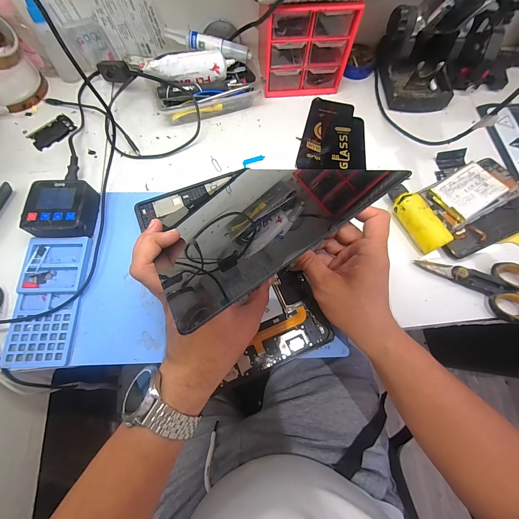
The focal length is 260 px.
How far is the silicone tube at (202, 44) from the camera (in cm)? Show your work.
Edge pixels: (164, 33), (251, 54)
Actual size ≈ 13.7 cm
Size in pixels = √((251 - 164)² + (54 - 33)²) = 89 px
Distance from the camera = focal length × actual size / size in pixels = 260 × 13.7 / 89 = 40.0 cm
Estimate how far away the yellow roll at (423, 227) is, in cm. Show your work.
Edge pixels: (400, 195), (440, 248)
Actual size ≈ 8.6 cm
Size in pixels = √((440 - 400)² + (248 - 195)²) = 66 px
Distance from the camera = focal length × actual size / size in pixels = 260 × 8.6 / 66 = 33.9 cm
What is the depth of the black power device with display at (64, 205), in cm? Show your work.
Edge pixels: (22, 210), (99, 209)
Actual size ≈ 9.6 cm
Size in pixels = √((99 - 22)² + (210 - 209)²) = 77 px
Distance from the camera = focal length × actual size / size in pixels = 260 × 9.6 / 77 = 32.4 cm
